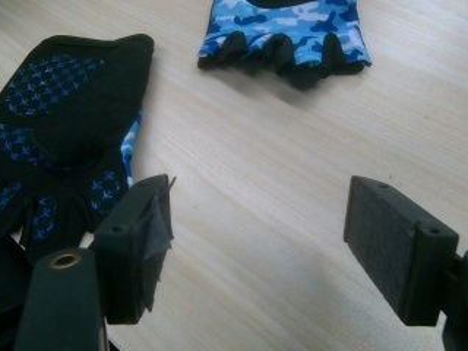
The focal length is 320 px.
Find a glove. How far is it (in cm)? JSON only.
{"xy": [38, 179], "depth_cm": 14.6}
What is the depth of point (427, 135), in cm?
14.9
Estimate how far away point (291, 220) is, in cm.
13.4
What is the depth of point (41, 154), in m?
0.149
